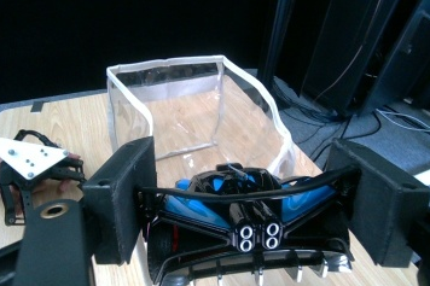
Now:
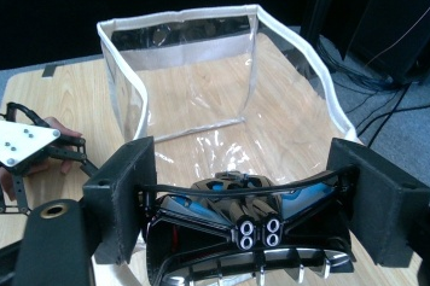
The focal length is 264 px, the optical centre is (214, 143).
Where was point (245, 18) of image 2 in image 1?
[214, 64]
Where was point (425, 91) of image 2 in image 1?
[363, 122]
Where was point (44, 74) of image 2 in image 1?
[32, 109]
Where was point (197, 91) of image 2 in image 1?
[177, 119]
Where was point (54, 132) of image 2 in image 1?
[64, 151]
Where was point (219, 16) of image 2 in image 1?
[195, 62]
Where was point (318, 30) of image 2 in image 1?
[272, 73]
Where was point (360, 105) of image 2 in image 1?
[313, 135]
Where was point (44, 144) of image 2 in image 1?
[55, 161]
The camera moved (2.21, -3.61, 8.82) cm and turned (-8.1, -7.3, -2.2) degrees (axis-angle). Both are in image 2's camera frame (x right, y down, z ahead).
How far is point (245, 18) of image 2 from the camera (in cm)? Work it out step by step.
Same point in image 1: (214, 64)
Lens distortion: small
Without the rotation = (214, 64) rotated by (8.1, 7.3, 2.2) degrees = (253, 21)
Disparity in x = 253 − 245 = 8 px, too small to triangulate
Depth by eye ≈ 31.7 cm
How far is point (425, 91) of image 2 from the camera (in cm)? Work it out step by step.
Same point in image 1: (363, 122)
Lens distortion: small
Without the rotation = (363, 122) rotated by (8.1, 7.3, 2.2) degrees = (417, 87)
Disparity in x = 417 − 425 = -8 px, too small to triangulate
Depth by eye ≈ 146.9 cm
